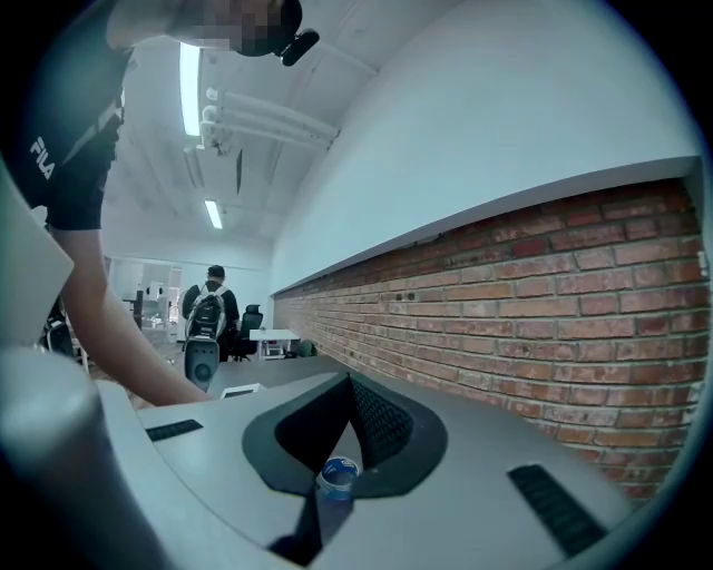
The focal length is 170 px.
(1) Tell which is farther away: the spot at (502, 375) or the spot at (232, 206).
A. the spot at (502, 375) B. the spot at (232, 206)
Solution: B
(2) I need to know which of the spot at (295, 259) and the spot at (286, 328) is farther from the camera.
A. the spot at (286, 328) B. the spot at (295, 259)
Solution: A
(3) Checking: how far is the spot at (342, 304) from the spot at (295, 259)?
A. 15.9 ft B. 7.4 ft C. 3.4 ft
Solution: C
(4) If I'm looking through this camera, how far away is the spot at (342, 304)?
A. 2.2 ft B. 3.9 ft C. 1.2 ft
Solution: B
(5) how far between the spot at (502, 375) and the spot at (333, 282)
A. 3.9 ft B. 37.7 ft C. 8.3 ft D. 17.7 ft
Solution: A
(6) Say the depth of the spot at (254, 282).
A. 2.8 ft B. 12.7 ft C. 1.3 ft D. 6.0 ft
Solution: B
